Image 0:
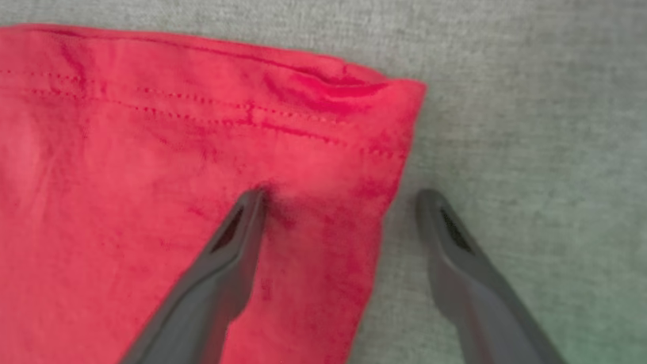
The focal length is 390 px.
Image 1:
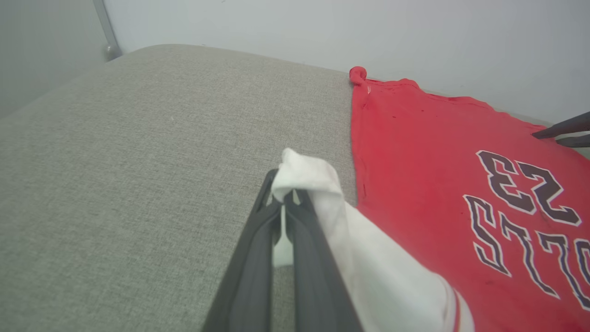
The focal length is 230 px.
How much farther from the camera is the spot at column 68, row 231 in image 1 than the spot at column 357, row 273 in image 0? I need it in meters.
0.050m

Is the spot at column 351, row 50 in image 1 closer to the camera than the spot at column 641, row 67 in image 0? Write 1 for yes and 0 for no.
0

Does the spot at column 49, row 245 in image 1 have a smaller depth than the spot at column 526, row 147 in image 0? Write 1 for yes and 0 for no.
0

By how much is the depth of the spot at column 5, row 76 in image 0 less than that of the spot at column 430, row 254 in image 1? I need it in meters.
0.039m

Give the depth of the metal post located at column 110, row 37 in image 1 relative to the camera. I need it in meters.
0.625m

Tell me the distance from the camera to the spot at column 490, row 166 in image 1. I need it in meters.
0.239m

